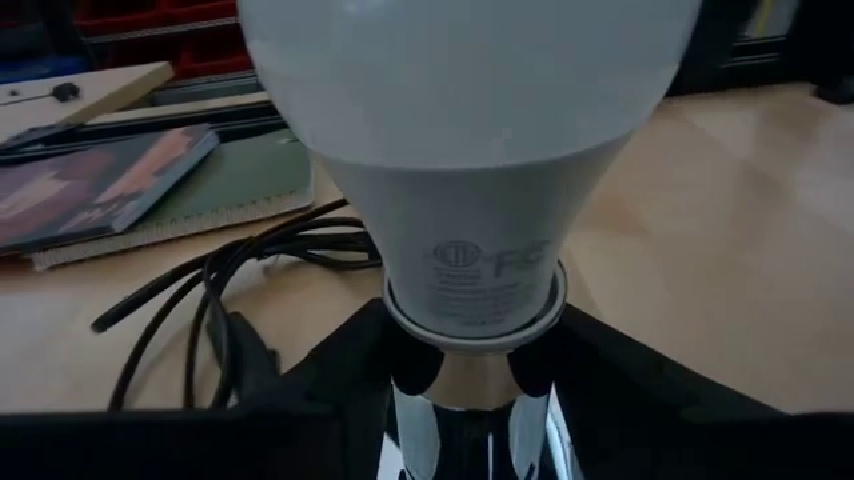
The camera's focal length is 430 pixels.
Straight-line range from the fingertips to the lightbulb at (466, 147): 0.06m.
